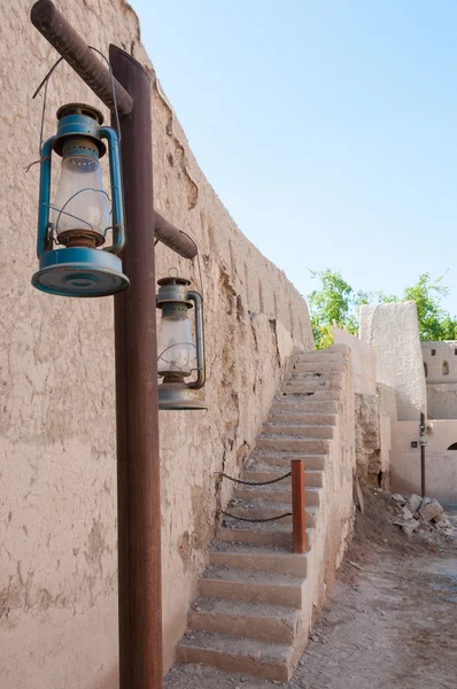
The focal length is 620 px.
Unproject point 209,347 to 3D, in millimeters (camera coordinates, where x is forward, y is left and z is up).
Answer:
(5836, 177, -27)

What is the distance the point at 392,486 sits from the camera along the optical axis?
1567 centimetres

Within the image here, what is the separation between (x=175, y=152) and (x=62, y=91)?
197 cm

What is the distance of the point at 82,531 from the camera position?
11.2 ft

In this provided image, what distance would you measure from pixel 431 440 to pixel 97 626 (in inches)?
562

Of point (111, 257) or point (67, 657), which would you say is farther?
point (67, 657)

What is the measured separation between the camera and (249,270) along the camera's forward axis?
9.23 metres

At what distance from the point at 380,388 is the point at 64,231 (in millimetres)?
18729

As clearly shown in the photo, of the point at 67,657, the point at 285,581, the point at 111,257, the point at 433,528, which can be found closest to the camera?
the point at 111,257

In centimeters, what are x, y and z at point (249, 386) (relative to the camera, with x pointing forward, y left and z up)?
(712, -24, -48)

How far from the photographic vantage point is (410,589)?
680cm

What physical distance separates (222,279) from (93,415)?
311 cm

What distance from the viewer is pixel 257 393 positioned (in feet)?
24.5

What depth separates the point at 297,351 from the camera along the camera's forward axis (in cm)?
982

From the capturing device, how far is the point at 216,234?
22.7 feet

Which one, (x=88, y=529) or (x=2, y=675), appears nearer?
(x=2, y=675)

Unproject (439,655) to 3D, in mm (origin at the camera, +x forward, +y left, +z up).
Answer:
(4992, -1685, -2483)

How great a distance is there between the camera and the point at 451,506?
14688 millimetres

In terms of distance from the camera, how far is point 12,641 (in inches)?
108

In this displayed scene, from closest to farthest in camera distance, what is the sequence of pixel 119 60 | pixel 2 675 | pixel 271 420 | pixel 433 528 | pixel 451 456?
pixel 119 60
pixel 2 675
pixel 271 420
pixel 433 528
pixel 451 456

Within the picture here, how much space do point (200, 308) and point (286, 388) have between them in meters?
6.35

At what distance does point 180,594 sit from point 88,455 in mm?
1880

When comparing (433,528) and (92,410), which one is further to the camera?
(433,528)
